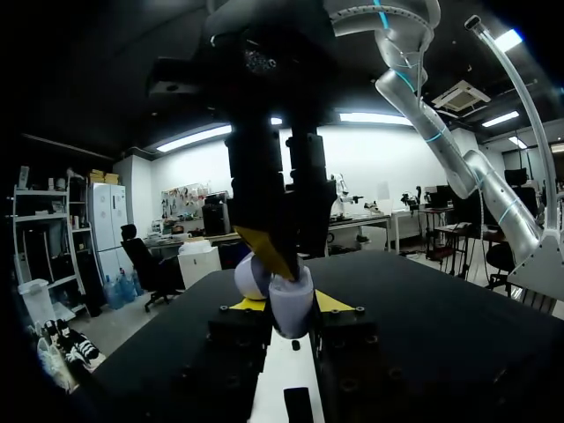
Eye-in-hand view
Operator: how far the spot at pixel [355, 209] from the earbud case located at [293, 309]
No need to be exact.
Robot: That's roughly 9 ft.
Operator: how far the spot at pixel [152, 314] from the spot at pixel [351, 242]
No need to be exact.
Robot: That's roughly 11 ft.
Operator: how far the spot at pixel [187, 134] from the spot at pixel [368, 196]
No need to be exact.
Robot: That's roughly 11 ft.
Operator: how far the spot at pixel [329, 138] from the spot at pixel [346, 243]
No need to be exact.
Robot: That's roughly 6 ft.
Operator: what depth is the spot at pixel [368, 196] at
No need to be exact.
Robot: That's 10 ft.
